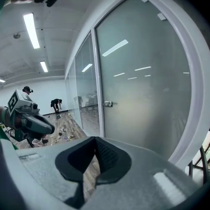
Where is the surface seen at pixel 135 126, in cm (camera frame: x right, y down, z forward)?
(29.9, 20.4, 56.3)

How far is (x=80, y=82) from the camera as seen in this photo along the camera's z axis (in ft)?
4.461

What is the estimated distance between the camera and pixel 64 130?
1.875 metres

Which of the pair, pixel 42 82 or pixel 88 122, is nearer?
pixel 88 122

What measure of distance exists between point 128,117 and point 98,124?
0.620 metres

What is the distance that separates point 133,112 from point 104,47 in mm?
865

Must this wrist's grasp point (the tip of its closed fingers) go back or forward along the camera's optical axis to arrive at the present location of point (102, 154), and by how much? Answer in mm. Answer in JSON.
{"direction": "back", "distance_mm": 24}

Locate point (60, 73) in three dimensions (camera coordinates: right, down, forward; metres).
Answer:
(-3.199, -2.399, 3.608)

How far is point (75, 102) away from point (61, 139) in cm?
131.8

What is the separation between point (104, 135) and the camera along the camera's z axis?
1.015 meters

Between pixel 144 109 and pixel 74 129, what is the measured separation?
222.7 centimetres

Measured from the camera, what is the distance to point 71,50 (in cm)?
173.6

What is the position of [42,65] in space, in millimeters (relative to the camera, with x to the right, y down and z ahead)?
(-2832, -1900, 1742)

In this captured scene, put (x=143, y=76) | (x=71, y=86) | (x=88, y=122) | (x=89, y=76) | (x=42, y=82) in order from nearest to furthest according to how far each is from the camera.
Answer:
(x=143, y=76)
(x=89, y=76)
(x=88, y=122)
(x=71, y=86)
(x=42, y=82)

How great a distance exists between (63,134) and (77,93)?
143.8 centimetres

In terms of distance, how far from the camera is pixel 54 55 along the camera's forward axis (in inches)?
86.59

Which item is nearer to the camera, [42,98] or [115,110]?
[115,110]

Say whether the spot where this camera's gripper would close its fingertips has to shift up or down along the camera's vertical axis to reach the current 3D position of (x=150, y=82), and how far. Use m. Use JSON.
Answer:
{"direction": "up", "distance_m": 0.220}

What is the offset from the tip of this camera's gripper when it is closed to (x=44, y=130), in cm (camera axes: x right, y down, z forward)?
(-12.1, 1.2, -0.3)

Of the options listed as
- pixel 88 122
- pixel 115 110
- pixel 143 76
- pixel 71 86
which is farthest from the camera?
pixel 71 86

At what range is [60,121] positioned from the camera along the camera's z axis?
256.0 cm

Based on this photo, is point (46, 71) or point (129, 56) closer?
point (129, 56)

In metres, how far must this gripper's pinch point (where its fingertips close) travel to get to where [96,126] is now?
1.106

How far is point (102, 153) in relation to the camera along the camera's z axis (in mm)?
81

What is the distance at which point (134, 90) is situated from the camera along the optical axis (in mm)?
528

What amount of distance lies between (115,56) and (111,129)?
906 mm

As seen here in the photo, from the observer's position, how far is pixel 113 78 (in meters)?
0.672
